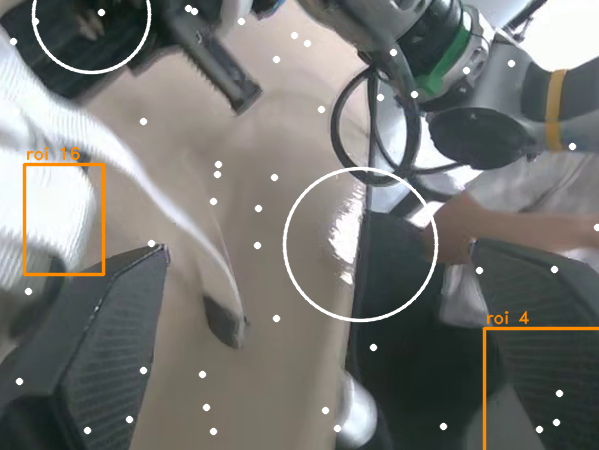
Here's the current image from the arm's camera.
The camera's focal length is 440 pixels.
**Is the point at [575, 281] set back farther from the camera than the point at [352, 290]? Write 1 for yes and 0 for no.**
0

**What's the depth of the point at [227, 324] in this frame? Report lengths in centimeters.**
19.7 centimetres from the camera.

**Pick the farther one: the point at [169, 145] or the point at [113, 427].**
The point at [169, 145], I'd say.

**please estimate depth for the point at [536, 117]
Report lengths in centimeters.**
That's 28.8 centimetres.

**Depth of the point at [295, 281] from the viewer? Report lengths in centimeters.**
24.7 centimetres from the camera.

